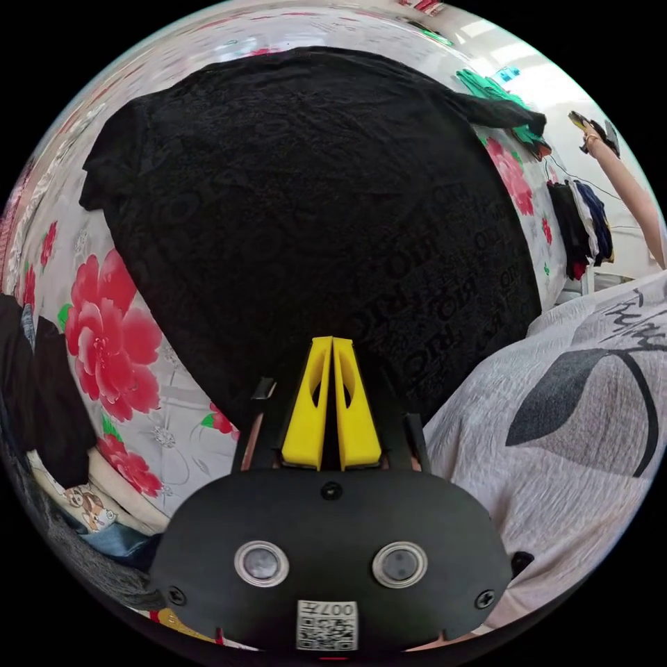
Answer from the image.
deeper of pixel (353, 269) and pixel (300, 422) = pixel (353, 269)
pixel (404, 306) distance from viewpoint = 174mm
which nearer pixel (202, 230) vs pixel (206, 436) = pixel (202, 230)
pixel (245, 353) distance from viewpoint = 145mm
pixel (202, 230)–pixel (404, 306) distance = 187mm
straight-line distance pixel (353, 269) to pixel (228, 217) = 112mm
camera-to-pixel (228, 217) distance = 124mm
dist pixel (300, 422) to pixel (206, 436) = 164mm
